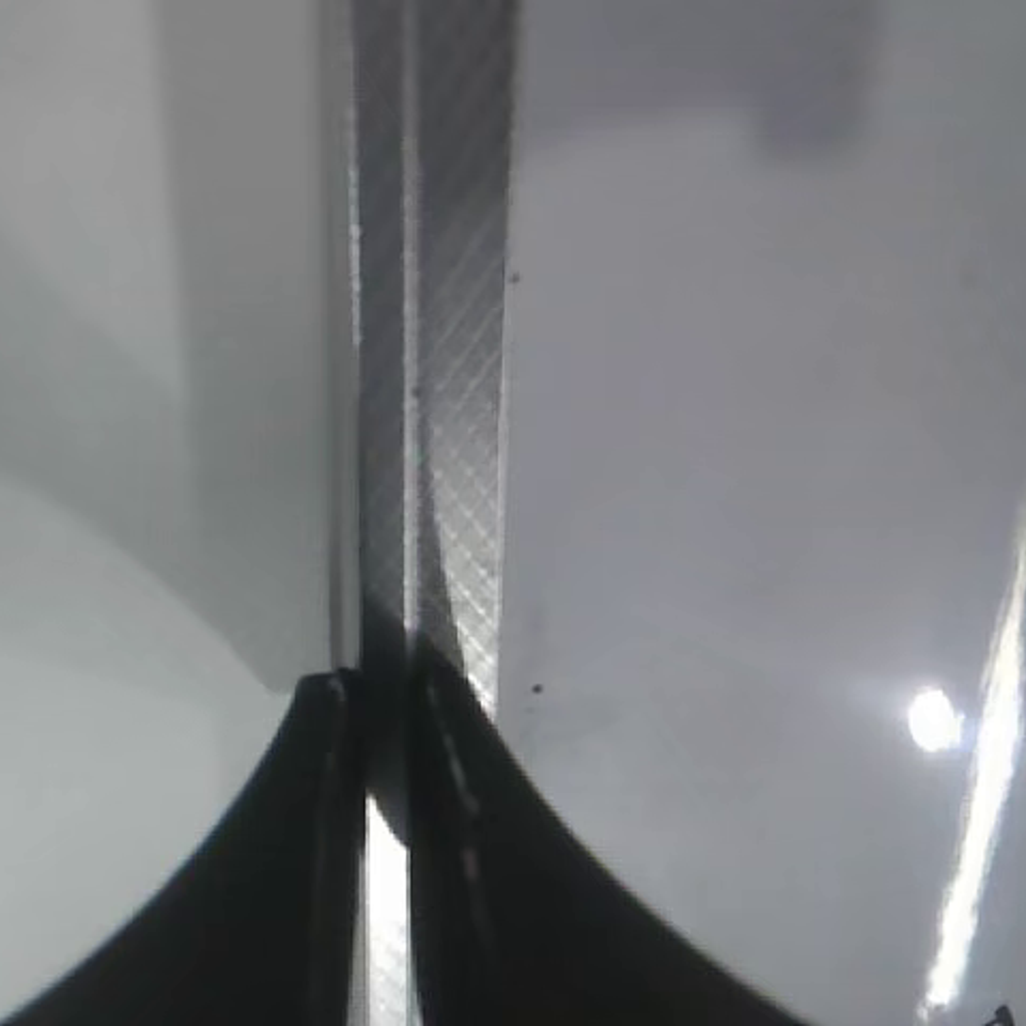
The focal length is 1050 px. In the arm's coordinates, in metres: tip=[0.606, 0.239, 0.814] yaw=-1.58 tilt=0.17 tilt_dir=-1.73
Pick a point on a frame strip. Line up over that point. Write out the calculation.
Frame strip: at (434, 321)
Spot straight below the gripper: (351, 655)
Offset right in the image: about 0.010 m
Offset up in the image: about 0.049 m
Image right, in the arm's axes = (cos(yaw), sin(yaw)) = (cos(-1.58), sin(-1.58)) = (-0.009, -1.000)
Image up, in the arm's axes = (-sin(yaw), cos(yaw)) = (1.000, -0.009)
Move = offset right * image right + offset up * image up = 0.010 * (-0.009, -1.000) + 0.049 * (1.000, -0.009) = (0.049, -0.010) m
Goal = tip + move = (0.606, 0.239) + (0.049, -0.010) = (0.655, 0.229) m
Length of the move = sqrt(0.049^2 + (-0.010)^2) = 0.050 m
Lined up to begin with (within 0.02 m)? 0.050 >= 0.02, so no
